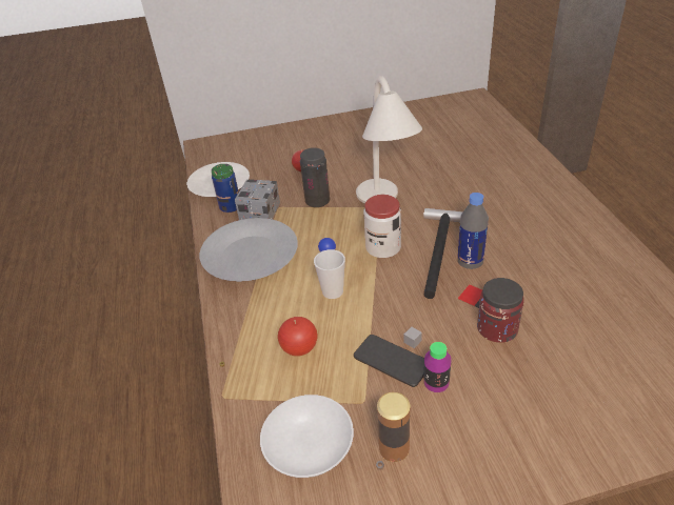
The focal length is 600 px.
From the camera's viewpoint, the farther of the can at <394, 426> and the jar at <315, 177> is the jar.
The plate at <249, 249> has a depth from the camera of one hundred forty-nine centimetres.
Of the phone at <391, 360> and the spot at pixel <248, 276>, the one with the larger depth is the spot at pixel <248, 276>.
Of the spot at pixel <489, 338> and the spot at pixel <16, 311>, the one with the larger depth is the spot at pixel <16, 311>.
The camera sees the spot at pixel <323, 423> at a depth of one hundred nine centimetres.
